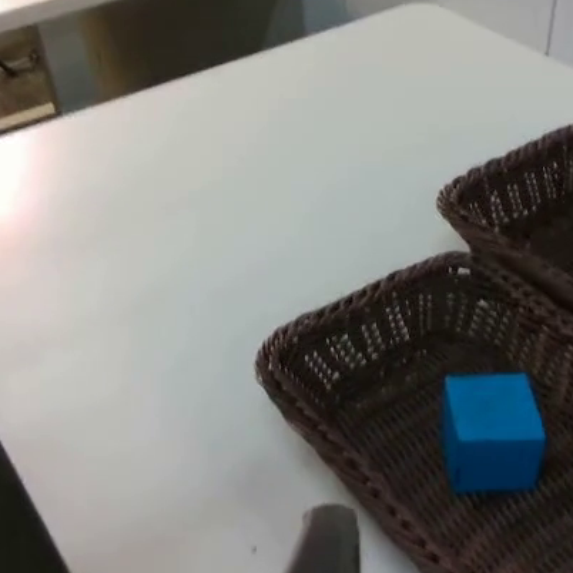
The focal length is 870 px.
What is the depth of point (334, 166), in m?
0.82
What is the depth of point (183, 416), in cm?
59.3
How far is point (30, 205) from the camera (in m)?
0.79
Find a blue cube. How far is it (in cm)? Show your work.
Location: (492, 421)
Edges: (492, 375), (496, 491)
Apparent size = sqrt((496 - 492)^2 + (491 - 375)^2) = 116 px
Physical size: about 6.8 cm
Depth = focal length * physical size / apparent size = 870 * 6.8 / 116 = 51.0 cm
